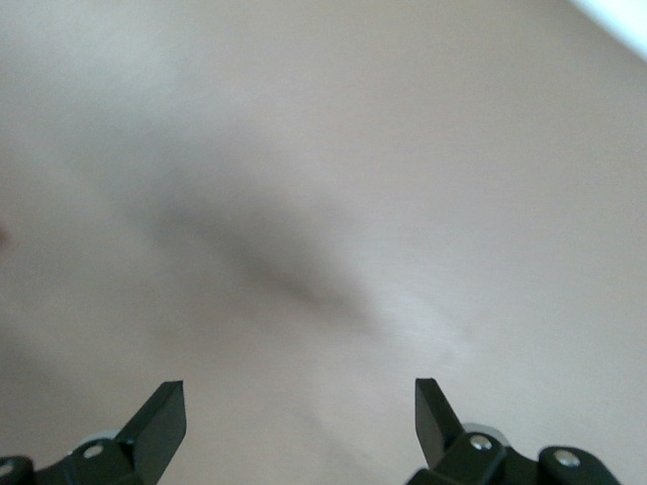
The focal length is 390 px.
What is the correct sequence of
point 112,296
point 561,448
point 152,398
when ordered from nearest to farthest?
point 561,448 < point 152,398 < point 112,296

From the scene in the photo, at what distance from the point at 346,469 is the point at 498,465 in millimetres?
178

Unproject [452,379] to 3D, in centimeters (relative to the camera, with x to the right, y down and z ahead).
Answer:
(8.1, 8.6, 24.9)

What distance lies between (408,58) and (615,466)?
294 mm

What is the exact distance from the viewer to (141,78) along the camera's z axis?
0.248 metres

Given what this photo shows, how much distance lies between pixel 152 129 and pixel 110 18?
7.7cm

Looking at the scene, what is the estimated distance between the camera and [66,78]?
247 mm

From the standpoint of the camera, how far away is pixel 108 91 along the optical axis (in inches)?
9.75

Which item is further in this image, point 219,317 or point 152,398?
point 219,317

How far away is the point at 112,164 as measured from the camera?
247 millimetres

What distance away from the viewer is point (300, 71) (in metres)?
0.251

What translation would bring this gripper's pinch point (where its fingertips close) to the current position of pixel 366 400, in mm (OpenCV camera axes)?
(36, 40, 84)

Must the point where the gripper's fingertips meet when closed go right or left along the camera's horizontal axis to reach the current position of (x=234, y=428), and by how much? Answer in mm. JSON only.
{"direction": "left", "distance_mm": 47}

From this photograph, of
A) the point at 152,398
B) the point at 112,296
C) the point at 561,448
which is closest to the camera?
the point at 561,448

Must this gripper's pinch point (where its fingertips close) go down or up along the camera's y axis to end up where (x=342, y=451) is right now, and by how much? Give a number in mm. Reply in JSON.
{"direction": "down", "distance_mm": 72}

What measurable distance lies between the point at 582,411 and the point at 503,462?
7.93 inches

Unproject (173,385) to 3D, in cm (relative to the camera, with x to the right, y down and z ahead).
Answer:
(-5.6, 5.2, 14.2)

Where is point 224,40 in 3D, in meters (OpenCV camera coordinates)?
(-0.065, -0.131, 0.250)

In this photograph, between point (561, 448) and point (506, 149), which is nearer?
point (561, 448)

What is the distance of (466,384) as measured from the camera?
249mm

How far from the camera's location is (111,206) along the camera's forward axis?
24.6 cm

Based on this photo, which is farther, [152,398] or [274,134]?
[274,134]

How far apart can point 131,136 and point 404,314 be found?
207mm

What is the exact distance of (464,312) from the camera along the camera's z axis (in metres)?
0.250

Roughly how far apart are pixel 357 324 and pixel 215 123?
15.7 centimetres

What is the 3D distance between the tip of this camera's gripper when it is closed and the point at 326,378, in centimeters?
8.8

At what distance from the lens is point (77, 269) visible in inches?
9.65
